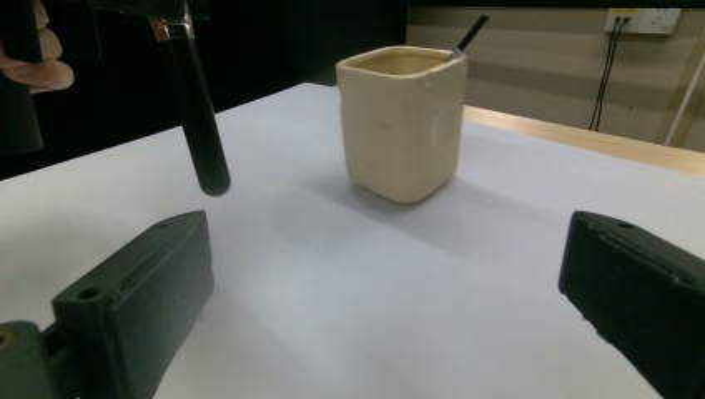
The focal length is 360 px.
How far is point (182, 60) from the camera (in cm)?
16.4
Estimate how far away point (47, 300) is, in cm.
24.6
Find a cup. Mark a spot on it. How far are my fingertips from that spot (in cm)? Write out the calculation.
Where the fingertips would meet: at (380, 220), depth ≈ 11.2 cm
Cup: at (403, 125), depth ≈ 25.6 cm
Forward = object depth − fingertip depth = 25.6 − 11.2 = 14.4 cm
Right of the fingertips ≈ 2.7 cm
Down from the fingertips ≈ -5.8 cm
Total distance = √(forward² + right² + down²) = √(14.4² + 2.7² + (-5.8)²) = 15.8 cm
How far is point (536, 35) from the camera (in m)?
1.287
